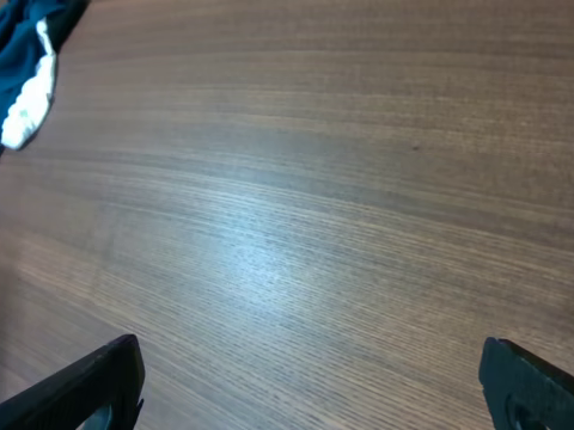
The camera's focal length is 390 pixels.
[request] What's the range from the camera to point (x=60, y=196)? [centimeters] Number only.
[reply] 46.0
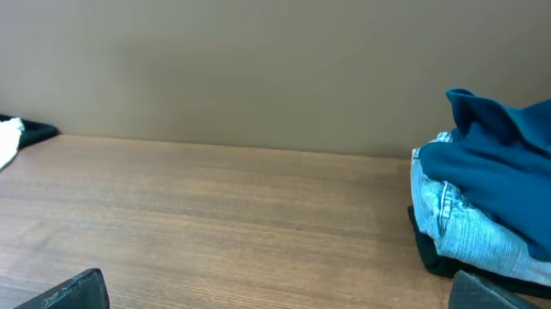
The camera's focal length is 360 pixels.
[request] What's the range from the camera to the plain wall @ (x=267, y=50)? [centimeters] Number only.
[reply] 57.2
